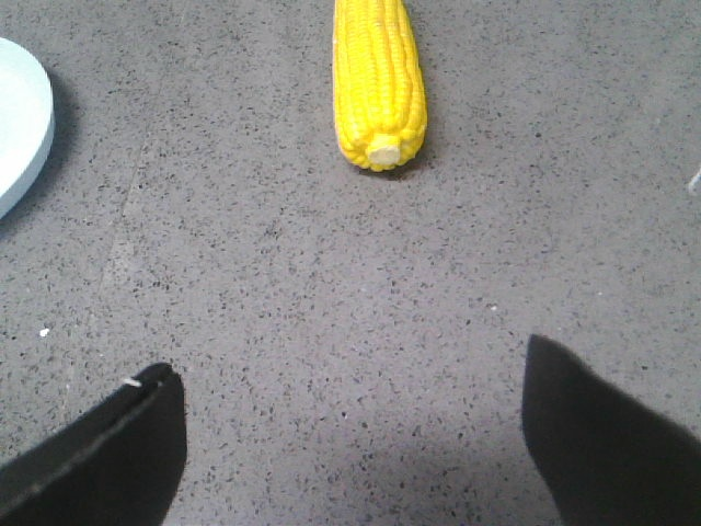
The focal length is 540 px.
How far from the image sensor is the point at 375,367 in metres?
0.25

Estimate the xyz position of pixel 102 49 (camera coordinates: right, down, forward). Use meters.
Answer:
(-0.168, -0.137, 0.373)

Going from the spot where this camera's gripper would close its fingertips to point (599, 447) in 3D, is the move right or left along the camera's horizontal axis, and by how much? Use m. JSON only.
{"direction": "right", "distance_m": 0.037}

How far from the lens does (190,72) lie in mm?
359

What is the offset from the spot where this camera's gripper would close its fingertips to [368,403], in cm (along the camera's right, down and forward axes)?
(0.7, 3.7, 12.7)

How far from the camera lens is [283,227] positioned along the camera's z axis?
294 mm

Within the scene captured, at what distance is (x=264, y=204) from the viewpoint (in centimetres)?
30.3

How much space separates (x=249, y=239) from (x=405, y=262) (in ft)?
0.28

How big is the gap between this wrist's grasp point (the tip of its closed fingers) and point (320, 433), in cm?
13.2

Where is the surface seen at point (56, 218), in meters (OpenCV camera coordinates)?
(-0.161, -0.018, 0.301)

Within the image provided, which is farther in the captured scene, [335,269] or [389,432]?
[335,269]

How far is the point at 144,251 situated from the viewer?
0.947 feet

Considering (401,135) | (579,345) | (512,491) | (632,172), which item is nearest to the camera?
(512,491)

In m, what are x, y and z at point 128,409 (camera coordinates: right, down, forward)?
(-0.037, 0.027, 0.092)

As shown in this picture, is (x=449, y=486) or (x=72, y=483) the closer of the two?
(x=72, y=483)

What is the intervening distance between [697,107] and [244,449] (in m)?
0.33

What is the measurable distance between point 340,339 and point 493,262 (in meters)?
0.09

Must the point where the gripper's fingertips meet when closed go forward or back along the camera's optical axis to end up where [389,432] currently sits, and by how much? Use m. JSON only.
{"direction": "forward", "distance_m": 0.121}

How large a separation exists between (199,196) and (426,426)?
17.4cm

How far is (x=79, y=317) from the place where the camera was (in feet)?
0.88

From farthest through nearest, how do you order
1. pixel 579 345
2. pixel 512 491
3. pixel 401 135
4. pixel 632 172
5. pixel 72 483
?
pixel 632 172, pixel 401 135, pixel 579 345, pixel 512 491, pixel 72 483

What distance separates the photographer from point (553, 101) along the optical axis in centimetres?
33.9

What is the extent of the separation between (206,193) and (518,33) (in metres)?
0.24

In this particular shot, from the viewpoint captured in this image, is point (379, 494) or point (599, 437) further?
point (379, 494)

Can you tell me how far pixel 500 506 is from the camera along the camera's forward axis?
0.726 feet

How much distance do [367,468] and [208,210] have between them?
0.16 meters

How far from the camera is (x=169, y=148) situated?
0.33 m
